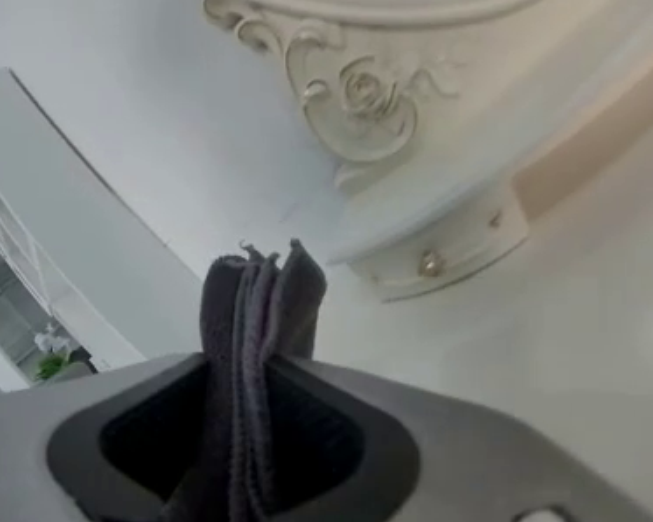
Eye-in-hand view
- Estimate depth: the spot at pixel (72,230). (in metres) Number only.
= 0.428
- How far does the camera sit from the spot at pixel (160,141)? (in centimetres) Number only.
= 41.2
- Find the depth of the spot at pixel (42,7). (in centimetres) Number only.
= 19.6
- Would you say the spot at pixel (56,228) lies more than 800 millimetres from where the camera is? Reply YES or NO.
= NO
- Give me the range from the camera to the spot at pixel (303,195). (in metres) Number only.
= 0.429
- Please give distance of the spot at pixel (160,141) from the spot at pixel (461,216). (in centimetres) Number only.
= 51.1
